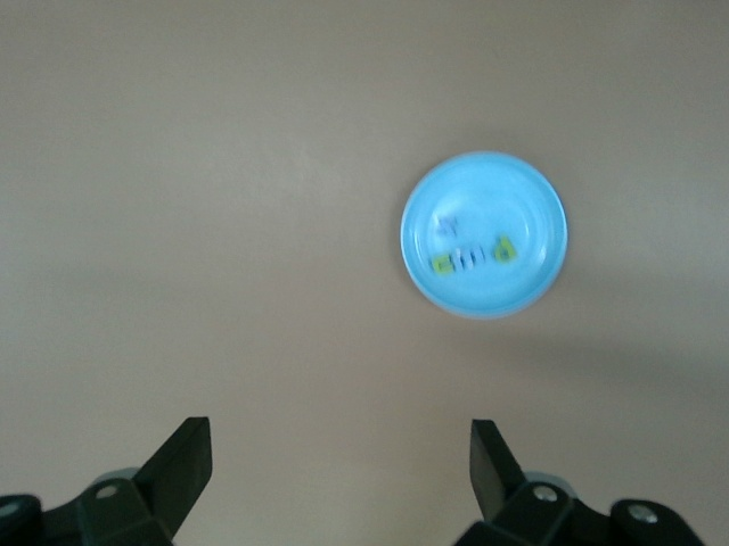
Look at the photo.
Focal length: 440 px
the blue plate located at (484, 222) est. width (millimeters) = 199
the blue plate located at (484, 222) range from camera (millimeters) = 560
